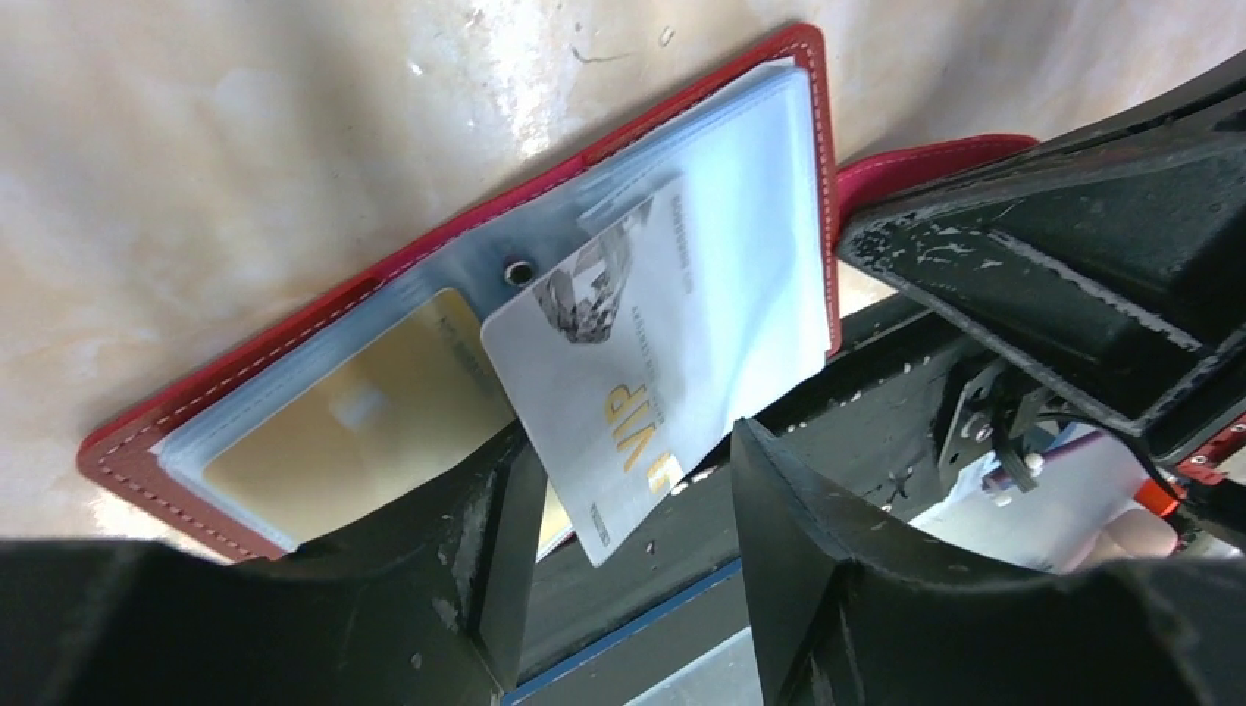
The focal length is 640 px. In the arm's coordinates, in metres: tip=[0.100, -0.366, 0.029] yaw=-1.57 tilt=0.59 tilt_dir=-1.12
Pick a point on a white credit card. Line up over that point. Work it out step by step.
White credit card: at (647, 368)
Spot straight below the gripper: (630, 431)
Error right in the image ≈ 0.006 m
Error up in the image ≈ 0.016 m
Image right, in the arm's axes = (cos(yaw), sin(yaw)) = (cos(-1.57), sin(-1.57)) = (0.001, -1.000)
Image up, in the arm's axes = (-sin(yaw), cos(yaw)) = (1.000, 0.001)
Move = error right × image right + error up × image up = 0.006 × (0.001, -1.000) + 0.016 × (1.000, 0.001) = (0.016, -0.006) m
Target = tip + move = (0.100, -0.366) + (0.016, -0.006) = (0.116, -0.372) m
Length of the move = √(0.016² + (-0.006)²) = 0.017 m
Lined up before the move (within 0.02 m)? 0.017 < 0.02, so yes
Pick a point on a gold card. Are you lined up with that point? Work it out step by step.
Gold card: at (351, 425)
Spot straight below the gripper: (630, 431)
Error right in the image ≈ -0.056 m
Error up in the image ≈ 0.015 m
Image right, in the arm's axes = (cos(yaw), sin(yaw)) = (cos(-1.57), sin(-1.57)) = (0.001, -1.000)
Image up, in the arm's axes = (-sin(yaw), cos(yaw)) = (1.000, 0.001)
Move = error right × image right + error up × image up = -0.056 × (0.001, -1.000) + 0.015 × (1.000, 0.001) = (0.015, 0.056) m
Target = tip + move = (0.100, -0.366) + (0.015, 0.056) = (0.115, -0.310) m
Length of the move = √(0.015² + 0.056²) = 0.058 m
Lined up (within 0.02 m)? 0.058 ≥ 0.02, so no
